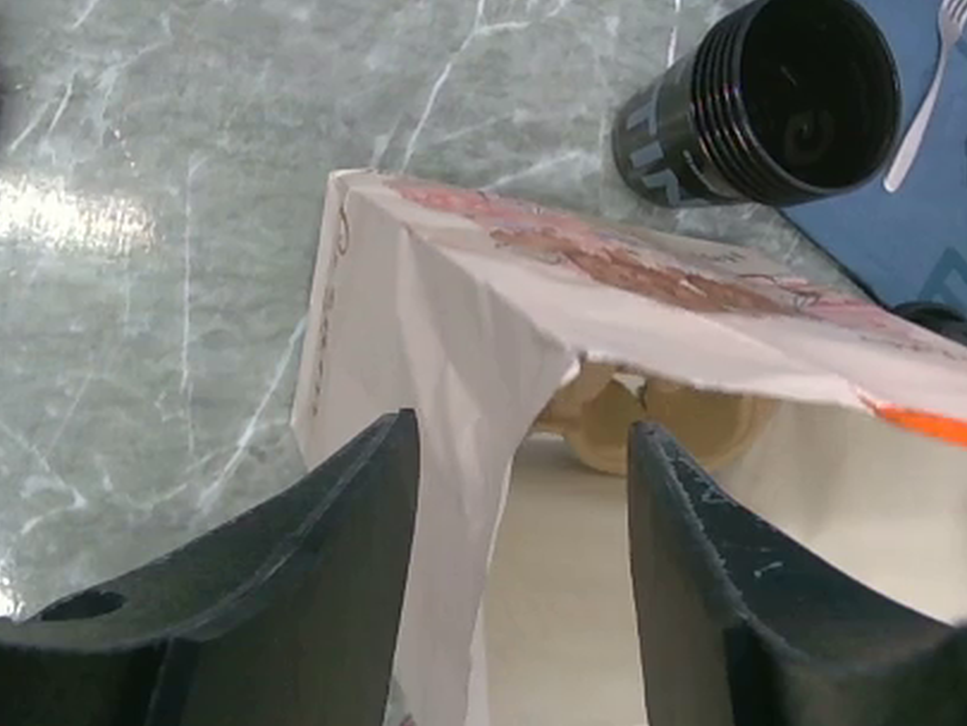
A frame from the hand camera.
**Question:** Nudging the lidless black cup so it sits nearer the image's vertical centre line means moving it which way, left or right?
**Answer:** left

**Question:** From the middle of the image, which direction, right or left, should a sideways sweep go so that it meets the lidless black cup on its way to the border?
**Answer:** right

